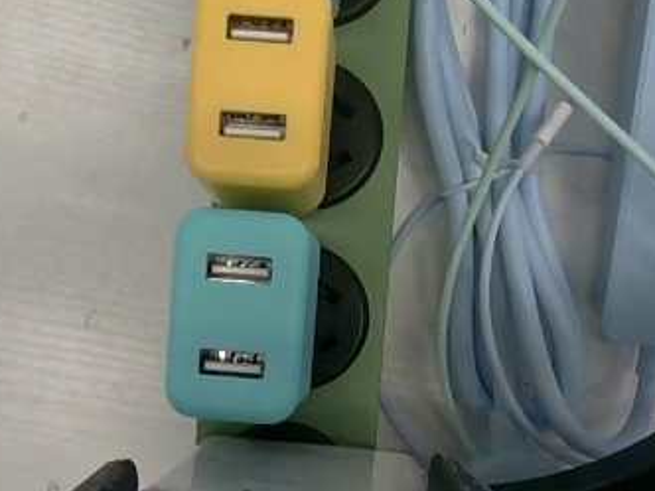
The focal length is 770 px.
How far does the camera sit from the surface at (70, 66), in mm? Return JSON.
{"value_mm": 242}
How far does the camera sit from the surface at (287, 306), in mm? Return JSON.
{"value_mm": 142}
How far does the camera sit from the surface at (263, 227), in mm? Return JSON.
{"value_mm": 143}
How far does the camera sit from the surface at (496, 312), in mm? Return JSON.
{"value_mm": 237}
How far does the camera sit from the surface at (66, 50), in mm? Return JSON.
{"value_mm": 242}
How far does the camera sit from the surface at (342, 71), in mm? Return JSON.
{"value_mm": 183}
